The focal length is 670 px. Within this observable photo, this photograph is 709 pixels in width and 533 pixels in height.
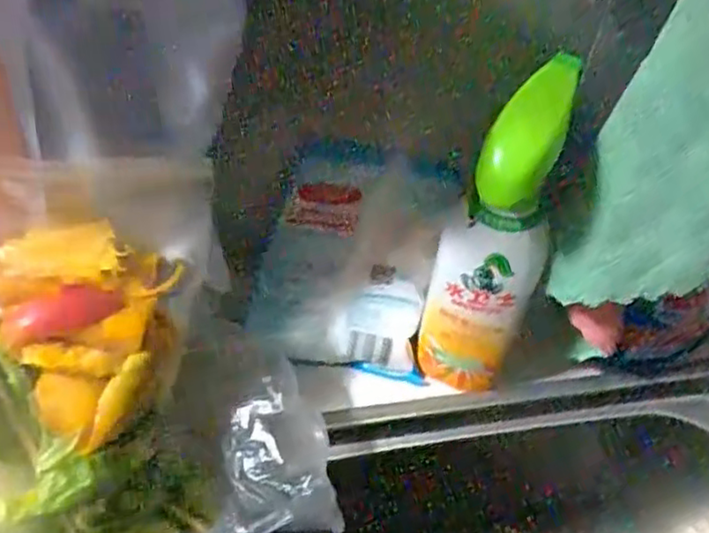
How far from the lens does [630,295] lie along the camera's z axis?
385 millimetres

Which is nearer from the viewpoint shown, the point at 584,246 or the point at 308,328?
the point at 584,246

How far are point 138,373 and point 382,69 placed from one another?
0.208 metres

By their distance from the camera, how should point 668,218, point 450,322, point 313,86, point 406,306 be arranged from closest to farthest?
point 313,86 < point 668,218 < point 450,322 < point 406,306

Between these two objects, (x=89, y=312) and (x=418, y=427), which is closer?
(x=89, y=312)

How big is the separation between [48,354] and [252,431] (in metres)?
0.124

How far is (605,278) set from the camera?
1.260 ft

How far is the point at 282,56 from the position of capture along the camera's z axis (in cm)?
28.4

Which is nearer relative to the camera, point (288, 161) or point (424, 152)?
point (288, 161)

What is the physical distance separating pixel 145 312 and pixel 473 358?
0.221 m

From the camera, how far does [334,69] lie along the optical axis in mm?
320

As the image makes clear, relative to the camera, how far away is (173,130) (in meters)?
0.338

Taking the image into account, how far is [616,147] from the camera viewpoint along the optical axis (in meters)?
0.359

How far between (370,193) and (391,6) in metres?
0.184

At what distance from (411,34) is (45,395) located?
0.855ft

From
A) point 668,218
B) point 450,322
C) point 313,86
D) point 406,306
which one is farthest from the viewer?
point 406,306

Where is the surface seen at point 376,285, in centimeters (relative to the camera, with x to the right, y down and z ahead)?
(1.6, 1.4, 48.9)

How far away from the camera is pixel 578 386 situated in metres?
0.494

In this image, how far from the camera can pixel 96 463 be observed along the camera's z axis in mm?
357

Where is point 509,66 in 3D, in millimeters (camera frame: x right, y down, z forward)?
(92, -118, 398)

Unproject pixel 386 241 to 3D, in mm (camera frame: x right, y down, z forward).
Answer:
(25, -19, 515)

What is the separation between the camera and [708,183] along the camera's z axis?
35.3 centimetres

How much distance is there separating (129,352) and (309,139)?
0.154m
